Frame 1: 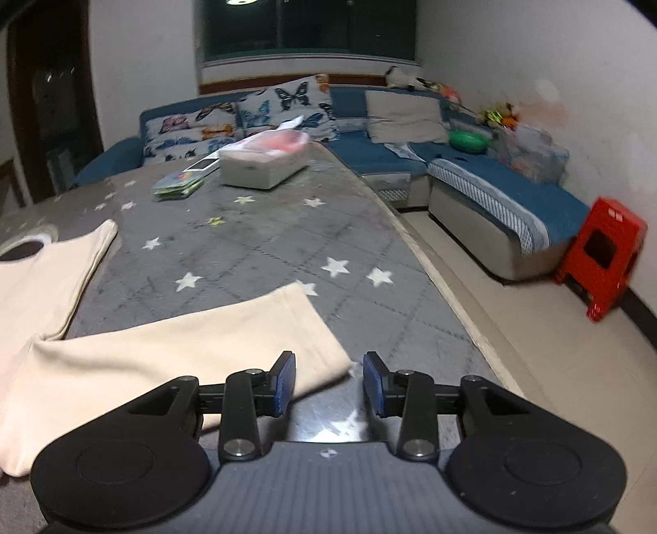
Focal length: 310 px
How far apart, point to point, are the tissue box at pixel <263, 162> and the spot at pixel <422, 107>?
approx 209.2 cm

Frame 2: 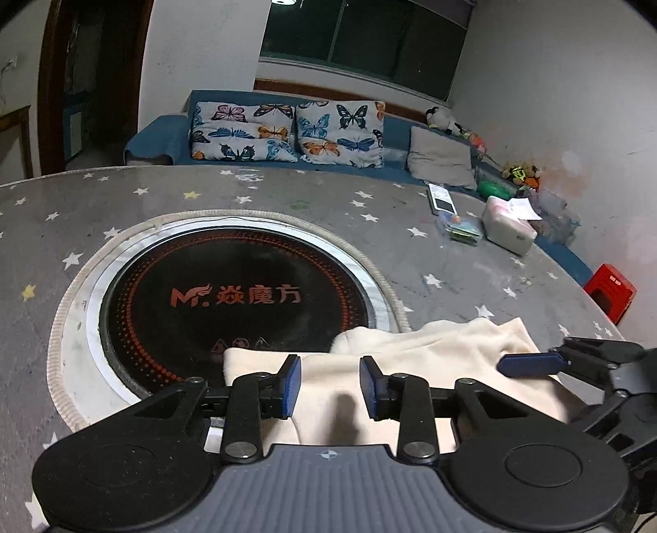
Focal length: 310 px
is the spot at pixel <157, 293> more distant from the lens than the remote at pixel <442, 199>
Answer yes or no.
no

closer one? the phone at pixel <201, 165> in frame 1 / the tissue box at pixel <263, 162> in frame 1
The tissue box is closer.

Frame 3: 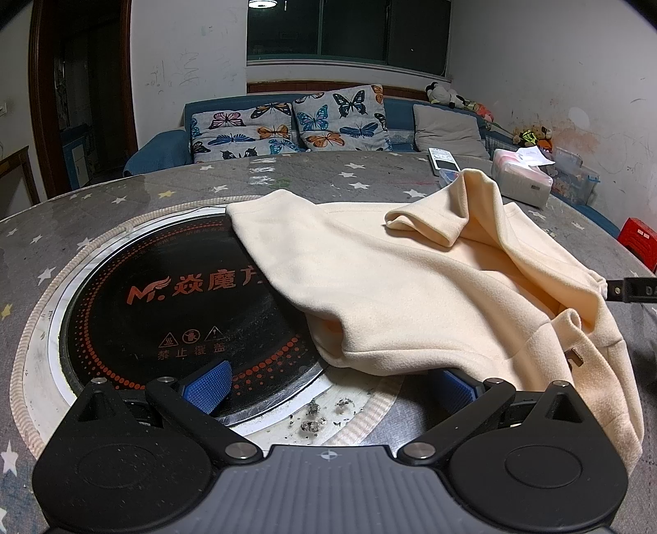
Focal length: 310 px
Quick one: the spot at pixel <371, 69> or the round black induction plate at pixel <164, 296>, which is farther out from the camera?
The spot at pixel <371, 69> is more distant.

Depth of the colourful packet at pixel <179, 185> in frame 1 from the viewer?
37.7 cm.

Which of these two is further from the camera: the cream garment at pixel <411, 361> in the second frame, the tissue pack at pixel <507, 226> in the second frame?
the tissue pack

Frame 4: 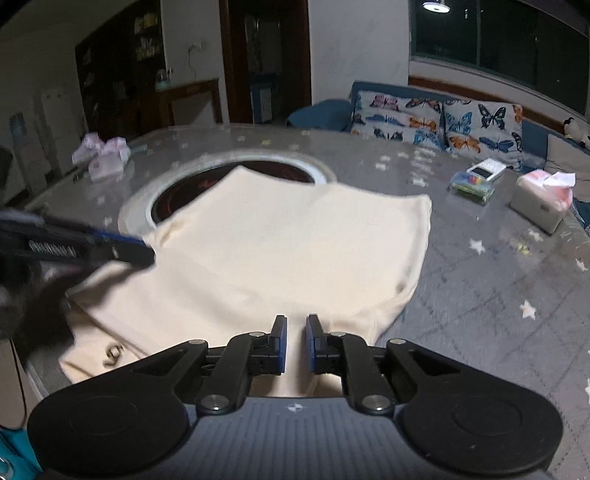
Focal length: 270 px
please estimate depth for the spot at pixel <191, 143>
Its depth is about 59.9 cm.

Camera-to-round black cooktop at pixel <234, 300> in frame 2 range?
Roughly 25.0 cm from the viewpoint.

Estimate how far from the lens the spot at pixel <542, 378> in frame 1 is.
Close to 88.3 cm.

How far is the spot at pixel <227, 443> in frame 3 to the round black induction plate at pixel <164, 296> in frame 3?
Straight line: 17.5 cm.

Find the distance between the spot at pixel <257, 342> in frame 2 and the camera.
Looks like 22.1 cm.

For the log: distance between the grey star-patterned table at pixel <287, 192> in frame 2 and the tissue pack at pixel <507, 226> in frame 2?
Estimated: 37.0 cm.

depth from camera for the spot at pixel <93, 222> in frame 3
The spot at pixel <93, 222> in frame 3 sits about 29.5 cm away.

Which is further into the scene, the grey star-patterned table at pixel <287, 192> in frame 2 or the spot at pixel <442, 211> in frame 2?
Probably the spot at pixel <442, 211> in frame 2.

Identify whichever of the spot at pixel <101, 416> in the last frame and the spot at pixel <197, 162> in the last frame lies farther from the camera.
It would be the spot at pixel <197, 162> in the last frame.

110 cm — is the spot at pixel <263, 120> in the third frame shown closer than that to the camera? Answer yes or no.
no

